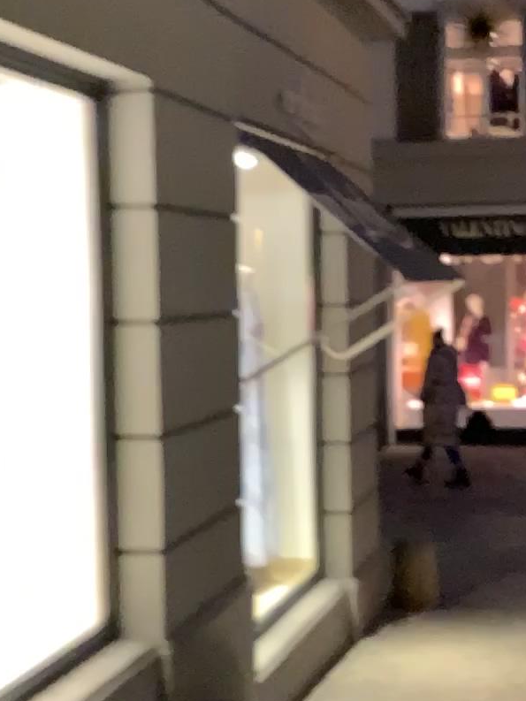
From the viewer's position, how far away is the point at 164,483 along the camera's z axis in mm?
4958

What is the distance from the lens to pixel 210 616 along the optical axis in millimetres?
5023

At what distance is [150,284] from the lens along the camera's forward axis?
497 cm

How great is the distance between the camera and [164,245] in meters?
5.01
